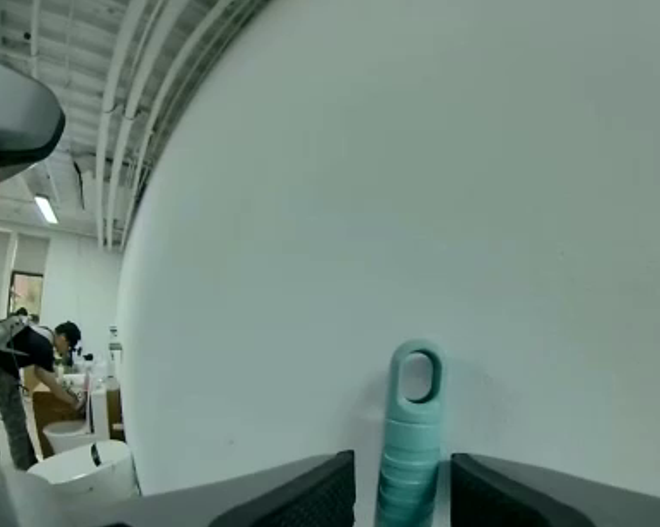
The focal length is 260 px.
[request] What's the camera's distance to the surface at column 447, row 421 in cm? A rough figure will do. Leave out the unit.
[reply] 9
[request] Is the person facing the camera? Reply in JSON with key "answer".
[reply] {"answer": "no"}
[request] Camera-to-white wall at column 566, row 193 range in cm? A rough figure will do. Leave out the unit.
[reply] 8
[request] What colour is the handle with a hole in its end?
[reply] The handle is teal.
[request] depth from camera for the surface at column 275, row 405
(in cm) A rough figure will do. Leave out the unit.
[reply] 17
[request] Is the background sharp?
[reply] No, the background on the left looks rather soft and lacks fine detail.
